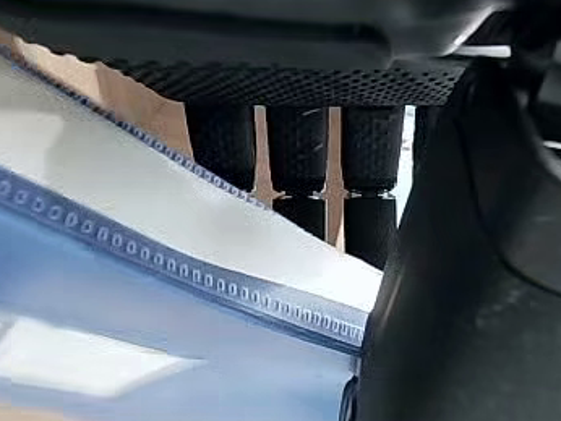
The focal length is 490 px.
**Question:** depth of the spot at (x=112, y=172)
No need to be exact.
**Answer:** Approximately 4 in.

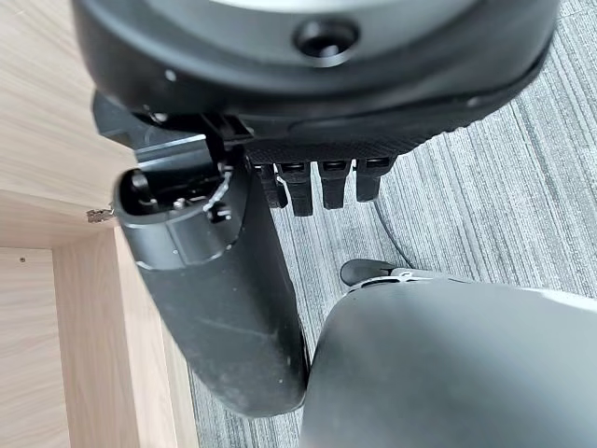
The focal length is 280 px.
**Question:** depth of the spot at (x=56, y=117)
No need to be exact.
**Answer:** Approximately 13 in.

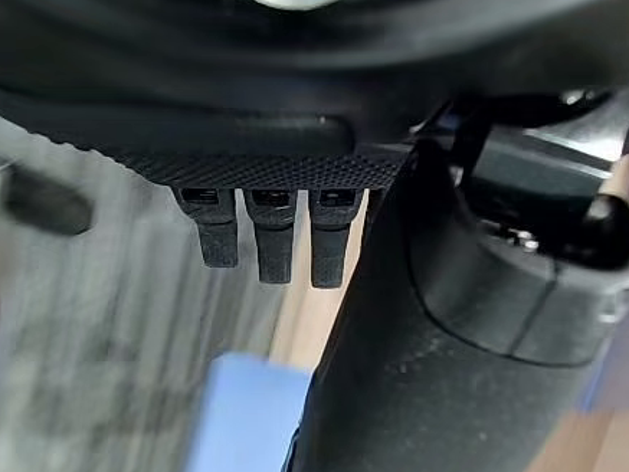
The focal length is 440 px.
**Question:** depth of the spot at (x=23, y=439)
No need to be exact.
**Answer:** Approximately 22 in.

